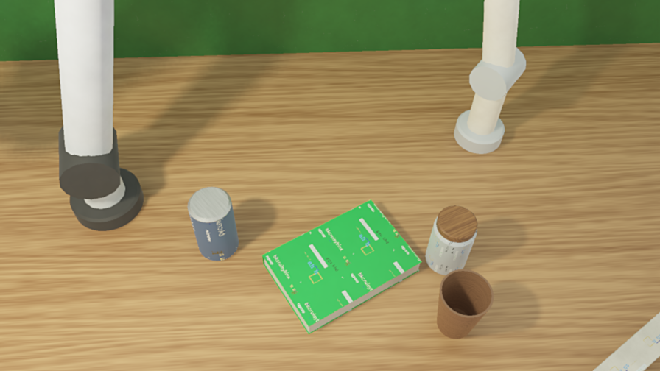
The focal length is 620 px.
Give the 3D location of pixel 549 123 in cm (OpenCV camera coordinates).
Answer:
(43.1, -12.2, 122.2)

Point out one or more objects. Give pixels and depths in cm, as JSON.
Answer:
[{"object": "book", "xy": [340, 265], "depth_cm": 98.7}, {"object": "jar", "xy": [451, 239], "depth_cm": 93.0}, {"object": "cup", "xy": [463, 300], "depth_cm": 95.5}, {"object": "can", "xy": [213, 223], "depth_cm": 93.0}]

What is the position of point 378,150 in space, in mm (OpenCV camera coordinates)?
(92, -66, 1171)

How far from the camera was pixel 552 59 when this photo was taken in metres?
1.336

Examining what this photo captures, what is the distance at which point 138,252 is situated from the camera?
102.7 cm

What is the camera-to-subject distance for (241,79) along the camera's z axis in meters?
1.279

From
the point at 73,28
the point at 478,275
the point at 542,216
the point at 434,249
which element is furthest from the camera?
the point at 542,216

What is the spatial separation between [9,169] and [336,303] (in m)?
0.650

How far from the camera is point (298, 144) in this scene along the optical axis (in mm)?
1175

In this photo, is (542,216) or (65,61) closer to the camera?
(65,61)

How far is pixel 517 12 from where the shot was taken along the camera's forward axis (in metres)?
0.968

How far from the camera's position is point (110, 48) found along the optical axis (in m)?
0.813

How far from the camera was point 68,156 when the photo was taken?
36.84 inches

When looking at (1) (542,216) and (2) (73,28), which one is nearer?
(2) (73,28)

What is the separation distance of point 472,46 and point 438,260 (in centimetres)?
57.2

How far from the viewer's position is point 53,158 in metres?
1.142

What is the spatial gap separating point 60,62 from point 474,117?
0.692m

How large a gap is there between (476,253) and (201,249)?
45.2cm
